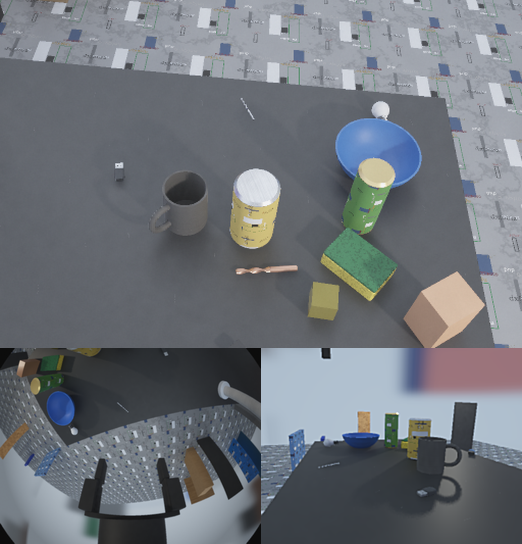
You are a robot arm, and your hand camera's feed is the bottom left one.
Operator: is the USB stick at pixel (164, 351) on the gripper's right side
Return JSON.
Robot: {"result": true}
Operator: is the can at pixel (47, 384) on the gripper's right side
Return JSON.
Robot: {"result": false}
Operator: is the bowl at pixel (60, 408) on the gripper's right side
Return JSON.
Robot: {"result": false}
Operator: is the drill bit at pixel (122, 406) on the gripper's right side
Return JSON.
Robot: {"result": false}
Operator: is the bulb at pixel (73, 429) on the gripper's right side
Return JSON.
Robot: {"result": false}
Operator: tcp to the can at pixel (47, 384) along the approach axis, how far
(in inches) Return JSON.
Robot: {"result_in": 6.3}
